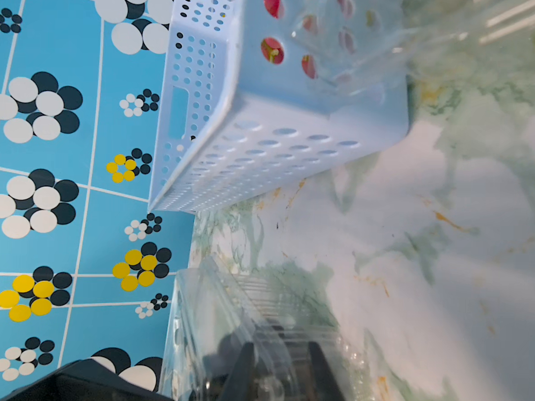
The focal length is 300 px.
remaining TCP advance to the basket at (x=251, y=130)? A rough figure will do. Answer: Looks like 4 cm.
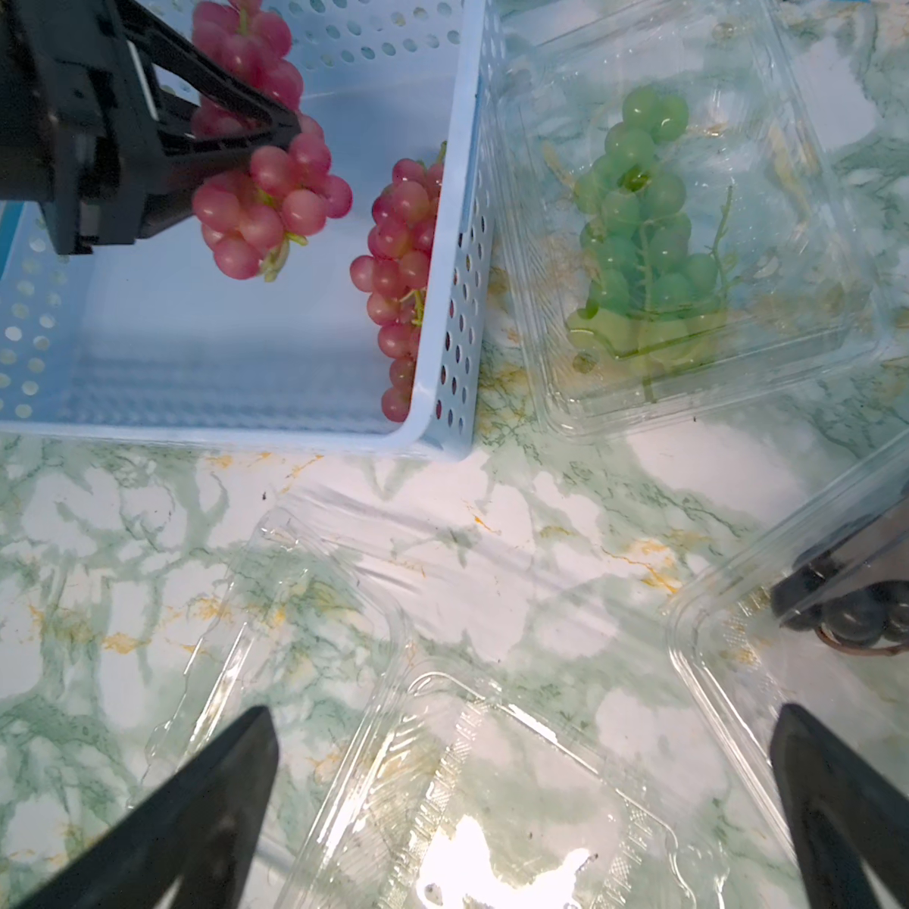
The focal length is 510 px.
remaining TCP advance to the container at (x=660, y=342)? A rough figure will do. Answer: Looks like 17 cm.
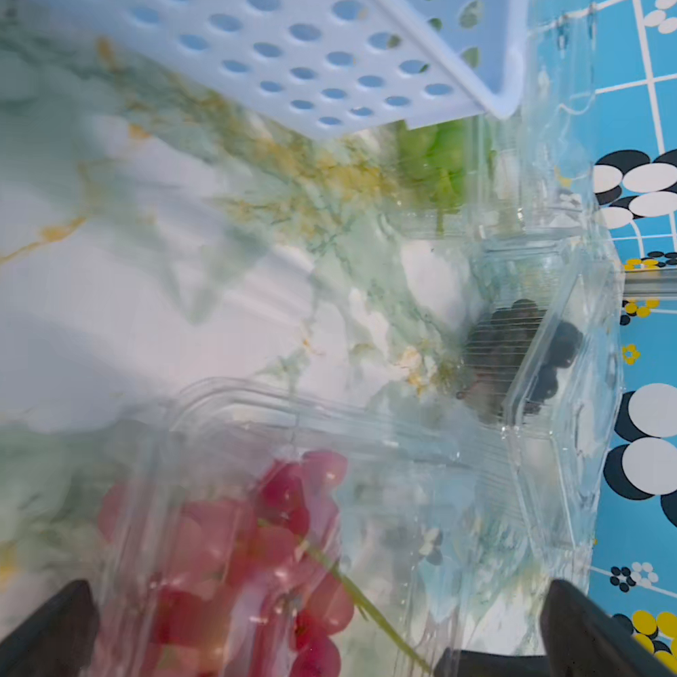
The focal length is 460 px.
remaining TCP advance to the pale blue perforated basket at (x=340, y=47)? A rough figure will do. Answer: Looks like 9 cm.
